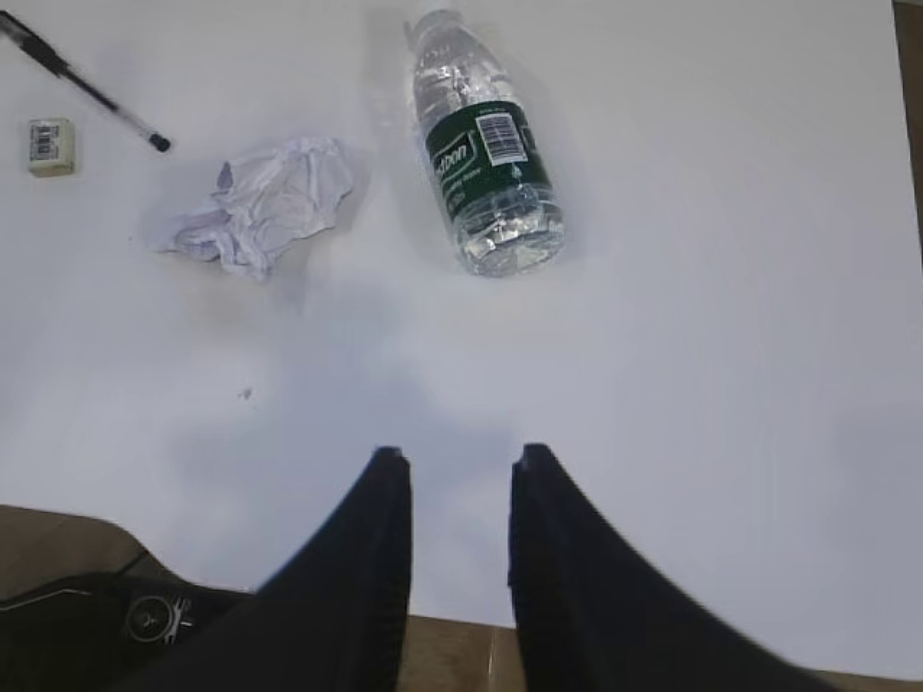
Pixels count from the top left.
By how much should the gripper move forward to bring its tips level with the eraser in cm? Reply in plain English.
32.4 centimetres ahead.
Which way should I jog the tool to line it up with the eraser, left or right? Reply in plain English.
Left, as far as I can tell.
